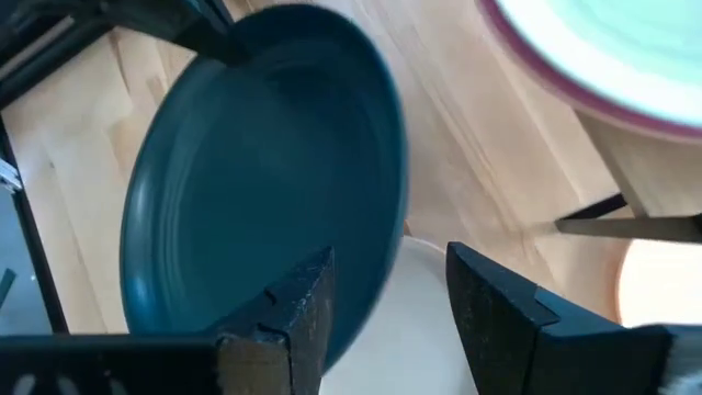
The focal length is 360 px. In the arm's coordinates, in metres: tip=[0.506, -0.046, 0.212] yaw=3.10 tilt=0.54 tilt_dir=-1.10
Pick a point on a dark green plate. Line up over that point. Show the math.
Dark green plate: pixel (269, 176)
Spot straight below the gripper: (439, 244)
Offset right in the image ≈ -0.081 m
Offset up in the image ≈ 0.041 m
Image right, in the arm's axes = (cos(yaw), sin(yaw)) = (cos(3.10), sin(3.10)) = (-0.999, 0.042)
Image up, in the arm's axes = (-sin(yaw), cos(yaw)) = (-0.042, -0.999)
Move = offset right × image right + offset up × image up = -0.081 × (-0.999, 0.042) + 0.041 × (-0.042, -0.999) = (0.079, -0.044) m
New position = tip + move = (0.506, -0.046) + (0.079, -0.044) = (0.585, -0.090) m
Length of the move = √(0.079² + (-0.044)²) = 0.090 m
Lined up before the move (within 0.02 m)? 0.090 ≥ 0.02, so no
